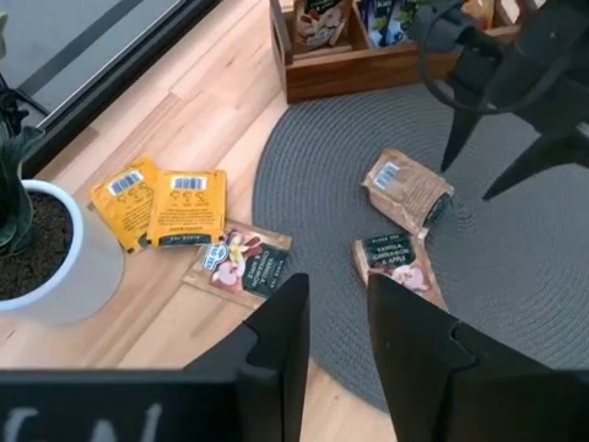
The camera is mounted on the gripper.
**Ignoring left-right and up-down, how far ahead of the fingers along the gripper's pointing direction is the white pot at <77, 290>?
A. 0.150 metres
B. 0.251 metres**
A.

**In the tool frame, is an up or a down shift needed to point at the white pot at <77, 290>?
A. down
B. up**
A.

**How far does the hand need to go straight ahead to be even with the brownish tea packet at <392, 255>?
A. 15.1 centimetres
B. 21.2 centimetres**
B.

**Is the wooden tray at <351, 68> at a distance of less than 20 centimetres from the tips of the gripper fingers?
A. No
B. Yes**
A.

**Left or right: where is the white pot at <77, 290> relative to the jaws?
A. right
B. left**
B.

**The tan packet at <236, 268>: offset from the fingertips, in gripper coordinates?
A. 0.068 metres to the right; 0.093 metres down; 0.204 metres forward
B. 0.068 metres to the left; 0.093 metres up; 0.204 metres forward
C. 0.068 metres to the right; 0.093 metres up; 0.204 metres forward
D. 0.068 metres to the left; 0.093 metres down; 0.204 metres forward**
D.

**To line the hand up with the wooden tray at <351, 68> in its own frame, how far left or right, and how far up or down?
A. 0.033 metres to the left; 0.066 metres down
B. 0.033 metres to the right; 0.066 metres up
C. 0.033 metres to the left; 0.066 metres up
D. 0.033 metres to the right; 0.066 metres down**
B.

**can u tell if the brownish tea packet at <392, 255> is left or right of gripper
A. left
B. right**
B.

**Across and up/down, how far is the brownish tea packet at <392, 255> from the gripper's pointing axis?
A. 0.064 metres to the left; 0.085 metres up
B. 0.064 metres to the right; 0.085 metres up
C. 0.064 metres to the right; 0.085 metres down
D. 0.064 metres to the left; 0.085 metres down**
C.

